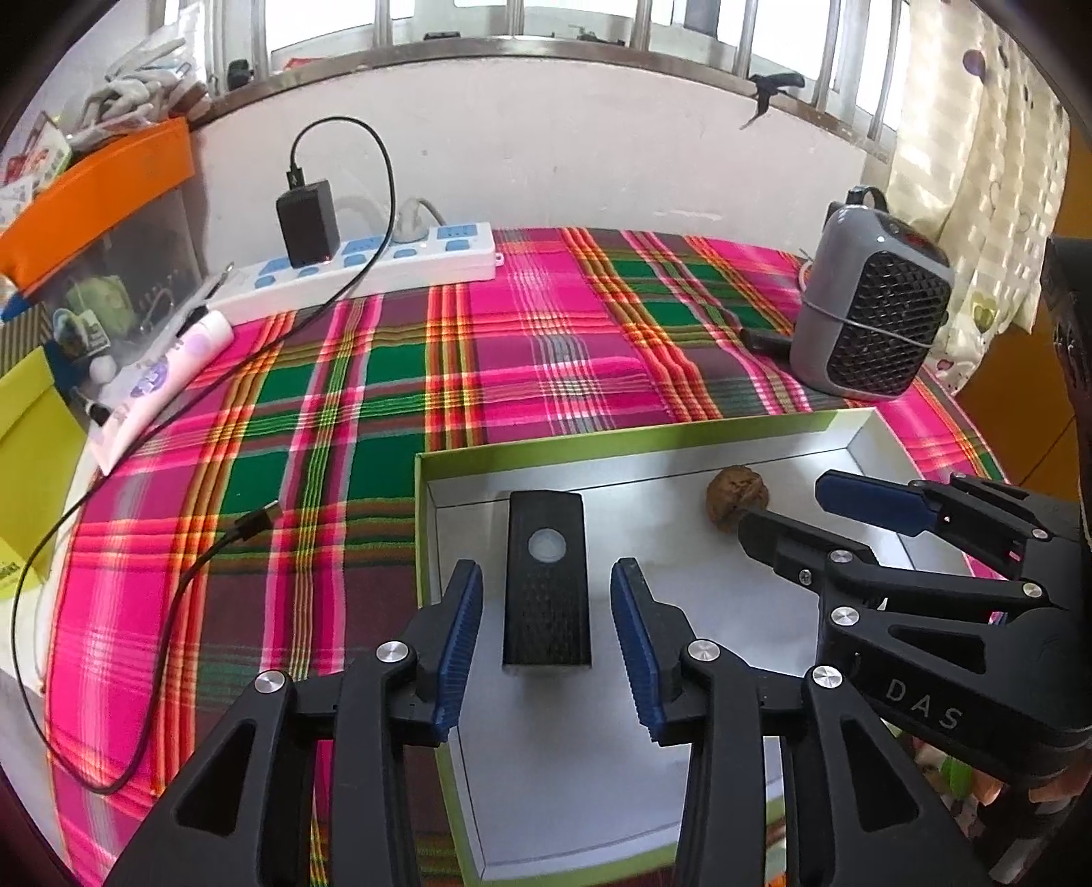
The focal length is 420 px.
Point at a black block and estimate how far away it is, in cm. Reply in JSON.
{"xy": [547, 580], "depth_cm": 13.3}
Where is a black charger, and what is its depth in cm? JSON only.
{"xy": [308, 222], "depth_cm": 24.8}
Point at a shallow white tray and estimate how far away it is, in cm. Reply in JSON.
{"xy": [806, 447], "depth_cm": 19.8}
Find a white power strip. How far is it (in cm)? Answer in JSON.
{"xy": [426, 264], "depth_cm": 28.4}
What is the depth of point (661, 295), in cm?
30.8
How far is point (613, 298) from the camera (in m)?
0.30
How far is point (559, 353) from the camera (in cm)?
24.5
